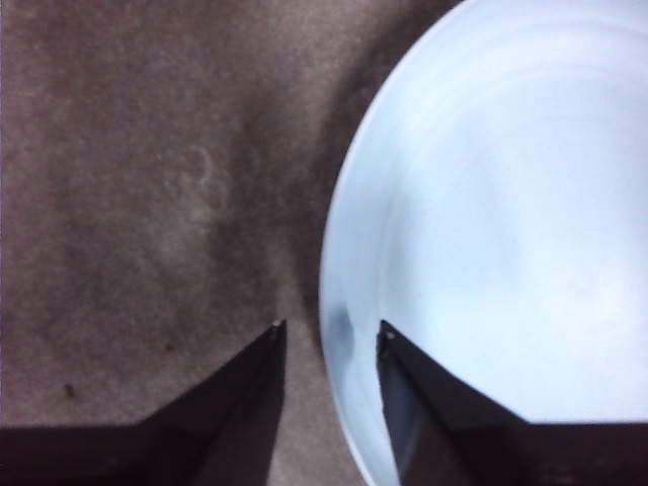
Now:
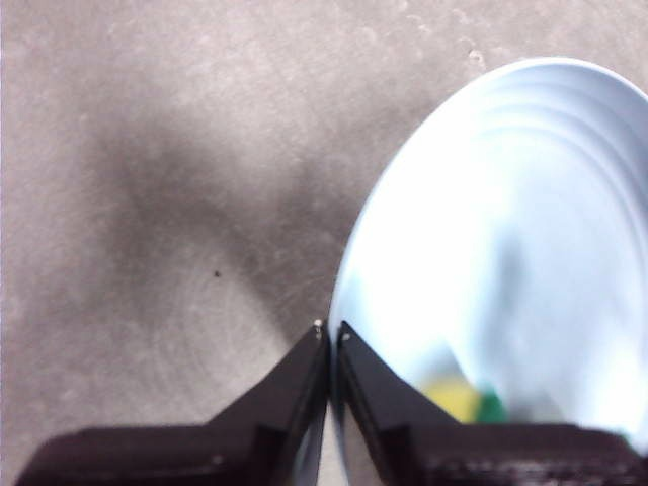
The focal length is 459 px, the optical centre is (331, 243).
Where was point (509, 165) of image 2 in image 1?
out of view
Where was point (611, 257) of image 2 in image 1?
out of view
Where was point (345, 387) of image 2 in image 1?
on the gripper
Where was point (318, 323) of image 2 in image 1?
on the gripper
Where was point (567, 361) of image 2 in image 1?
out of view
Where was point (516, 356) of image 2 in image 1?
out of view
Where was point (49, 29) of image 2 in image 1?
out of view
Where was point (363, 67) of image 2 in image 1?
out of view
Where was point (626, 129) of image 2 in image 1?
out of view
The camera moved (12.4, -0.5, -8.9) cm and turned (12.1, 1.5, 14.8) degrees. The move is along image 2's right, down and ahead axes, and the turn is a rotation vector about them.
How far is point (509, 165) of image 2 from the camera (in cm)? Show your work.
Same point in image 1: out of view, so can't triangulate
Estimated depth ≈ 17.2 cm
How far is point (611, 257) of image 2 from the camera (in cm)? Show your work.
Same point in image 1: out of view, so can't triangulate
Estimated depth ≈ 19.0 cm
